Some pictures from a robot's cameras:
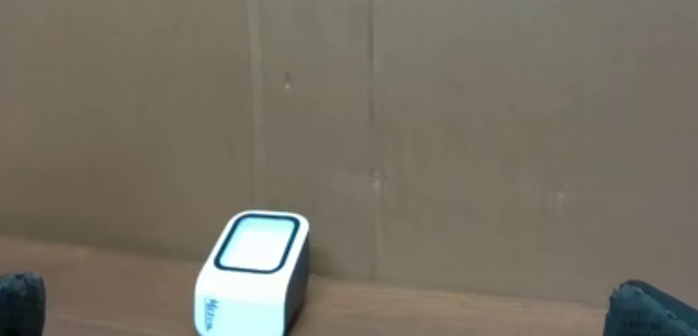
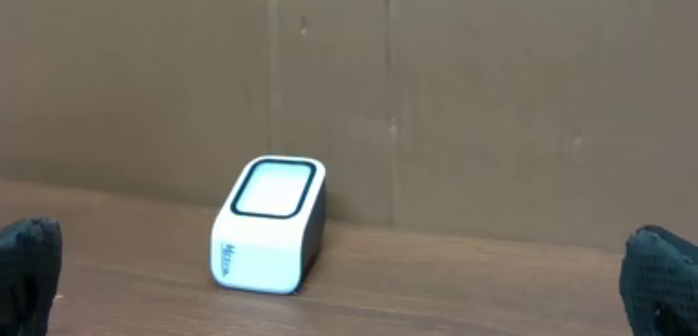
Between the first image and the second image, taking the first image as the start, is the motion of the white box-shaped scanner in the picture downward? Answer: no
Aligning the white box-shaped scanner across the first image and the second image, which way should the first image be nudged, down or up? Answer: up
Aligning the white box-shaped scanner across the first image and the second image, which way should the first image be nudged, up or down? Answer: up
